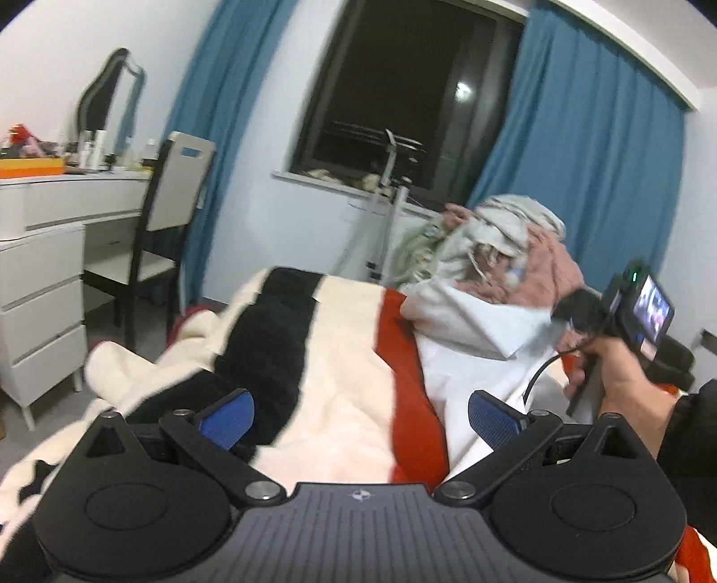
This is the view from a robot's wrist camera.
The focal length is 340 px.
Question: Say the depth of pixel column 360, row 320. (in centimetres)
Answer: Roughly 50.9 centimetres from the viewpoint.

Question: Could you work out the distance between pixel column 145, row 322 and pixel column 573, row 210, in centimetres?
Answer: Around 240.1 centimetres, point to point.

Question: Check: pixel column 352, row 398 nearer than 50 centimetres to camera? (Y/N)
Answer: Y

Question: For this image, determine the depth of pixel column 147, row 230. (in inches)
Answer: It's roughly 36.4 inches from the lens.

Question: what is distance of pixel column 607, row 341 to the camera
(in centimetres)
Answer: About 25.9 centimetres.

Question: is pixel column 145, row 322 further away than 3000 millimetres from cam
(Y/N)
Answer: N

